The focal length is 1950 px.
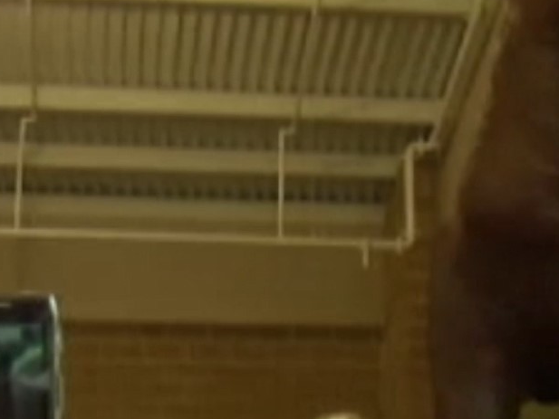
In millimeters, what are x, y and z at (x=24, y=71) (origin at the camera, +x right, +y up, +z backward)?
(-1254, 679, -9652)

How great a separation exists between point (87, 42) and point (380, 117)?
1559 millimetres

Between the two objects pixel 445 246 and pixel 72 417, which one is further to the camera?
pixel 72 417

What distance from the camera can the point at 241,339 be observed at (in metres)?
10.9

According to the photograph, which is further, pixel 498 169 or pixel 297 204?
pixel 297 204

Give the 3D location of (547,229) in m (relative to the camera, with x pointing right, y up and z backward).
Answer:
(0.64, -0.05, -4.64)

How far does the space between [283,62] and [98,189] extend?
175 cm

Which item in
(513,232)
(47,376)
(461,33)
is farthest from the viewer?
(461,33)

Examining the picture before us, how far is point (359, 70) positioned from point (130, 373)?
226 centimetres

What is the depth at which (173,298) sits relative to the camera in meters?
10.8

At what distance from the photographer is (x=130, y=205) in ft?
36.0

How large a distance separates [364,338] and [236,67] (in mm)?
2080

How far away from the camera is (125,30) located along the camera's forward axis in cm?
938

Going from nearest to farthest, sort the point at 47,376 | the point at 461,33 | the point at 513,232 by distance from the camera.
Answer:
the point at 47,376, the point at 513,232, the point at 461,33

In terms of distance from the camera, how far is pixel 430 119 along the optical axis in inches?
390

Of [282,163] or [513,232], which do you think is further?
[282,163]

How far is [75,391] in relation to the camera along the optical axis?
35.4 ft

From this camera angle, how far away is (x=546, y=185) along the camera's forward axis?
4633 millimetres

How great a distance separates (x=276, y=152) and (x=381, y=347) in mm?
1349

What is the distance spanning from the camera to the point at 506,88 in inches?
188

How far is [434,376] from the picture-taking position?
4.84 meters

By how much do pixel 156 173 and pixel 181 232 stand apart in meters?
0.38

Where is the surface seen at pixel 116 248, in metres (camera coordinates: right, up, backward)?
(-0.91, -0.22, -10.87)
